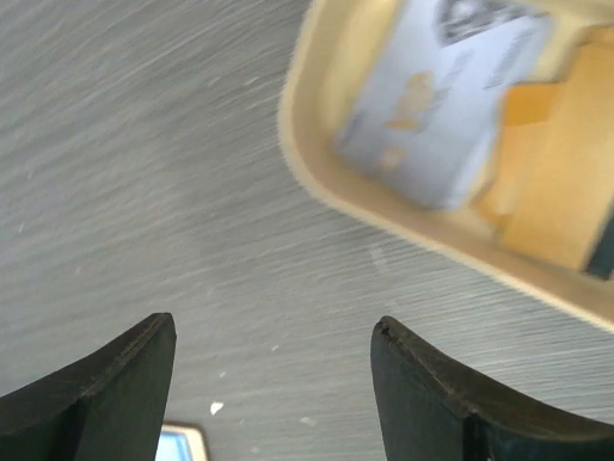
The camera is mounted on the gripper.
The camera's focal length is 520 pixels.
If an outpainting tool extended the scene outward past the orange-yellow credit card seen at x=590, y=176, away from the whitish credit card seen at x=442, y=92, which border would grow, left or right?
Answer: right
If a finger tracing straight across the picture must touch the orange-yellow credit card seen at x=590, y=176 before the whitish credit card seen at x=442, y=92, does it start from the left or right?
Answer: right
